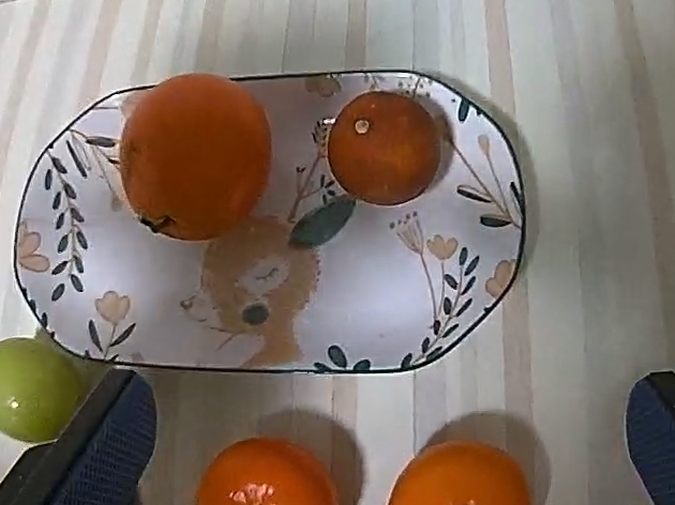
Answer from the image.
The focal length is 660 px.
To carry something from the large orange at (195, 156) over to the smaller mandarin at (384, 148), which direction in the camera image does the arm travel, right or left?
Right.
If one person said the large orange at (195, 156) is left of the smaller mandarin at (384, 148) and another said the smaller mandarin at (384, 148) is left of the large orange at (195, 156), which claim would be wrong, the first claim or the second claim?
The second claim.
